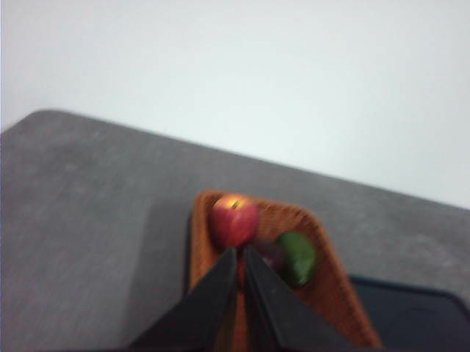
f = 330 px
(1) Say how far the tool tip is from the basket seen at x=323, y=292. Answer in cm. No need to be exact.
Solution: 33cm
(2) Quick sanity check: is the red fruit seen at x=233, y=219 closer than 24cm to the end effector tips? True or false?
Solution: false
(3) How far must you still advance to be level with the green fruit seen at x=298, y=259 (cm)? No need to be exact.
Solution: 25cm
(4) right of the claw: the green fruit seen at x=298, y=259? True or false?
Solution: true
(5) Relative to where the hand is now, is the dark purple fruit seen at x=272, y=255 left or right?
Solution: right
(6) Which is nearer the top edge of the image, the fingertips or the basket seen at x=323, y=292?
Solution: the fingertips
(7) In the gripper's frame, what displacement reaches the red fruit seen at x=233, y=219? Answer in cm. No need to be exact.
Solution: left 1cm, down 13cm and forward 28cm
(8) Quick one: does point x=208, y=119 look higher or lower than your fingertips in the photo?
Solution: higher
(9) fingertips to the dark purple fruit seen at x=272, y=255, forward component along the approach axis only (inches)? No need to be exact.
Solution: 9in
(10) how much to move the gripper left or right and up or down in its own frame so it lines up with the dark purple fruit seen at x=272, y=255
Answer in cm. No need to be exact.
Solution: right 4cm and down 16cm
